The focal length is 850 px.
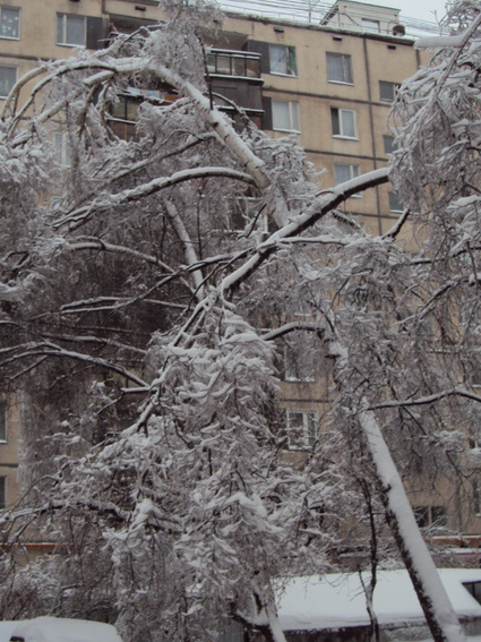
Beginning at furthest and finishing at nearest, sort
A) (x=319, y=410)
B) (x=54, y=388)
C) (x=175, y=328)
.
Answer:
(x=319, y=410) → (x=54, y=388) → (x=175, y=328)

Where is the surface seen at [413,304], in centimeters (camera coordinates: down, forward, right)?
(-21, 1029, 211)

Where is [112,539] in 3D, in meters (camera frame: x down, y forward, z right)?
(1.81, 6.99, -1.06)

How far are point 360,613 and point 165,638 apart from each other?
27.5 ft

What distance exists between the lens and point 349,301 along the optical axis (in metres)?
8.89

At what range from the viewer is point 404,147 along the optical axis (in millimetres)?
6571

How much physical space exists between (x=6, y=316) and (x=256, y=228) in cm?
371

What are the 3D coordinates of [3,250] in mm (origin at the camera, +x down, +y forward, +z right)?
(-954, 11538, -3217)

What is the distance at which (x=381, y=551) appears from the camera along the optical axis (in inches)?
534

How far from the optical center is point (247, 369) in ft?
22.1

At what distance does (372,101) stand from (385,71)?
1556mm

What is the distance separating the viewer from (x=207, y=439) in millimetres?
6757

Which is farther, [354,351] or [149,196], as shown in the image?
[149,196]

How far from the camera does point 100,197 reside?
1207 centimetres

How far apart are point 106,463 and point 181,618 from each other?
1875 millimetres

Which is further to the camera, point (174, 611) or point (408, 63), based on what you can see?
point (408, 63)

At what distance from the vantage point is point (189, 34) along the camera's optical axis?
11713mm

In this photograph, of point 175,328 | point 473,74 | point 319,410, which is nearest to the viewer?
point 473,74

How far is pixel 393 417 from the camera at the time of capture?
10.2 m

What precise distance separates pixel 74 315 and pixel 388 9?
33.7 meters

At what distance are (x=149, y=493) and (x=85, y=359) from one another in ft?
17.4

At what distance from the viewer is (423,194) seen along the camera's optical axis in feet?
22.3
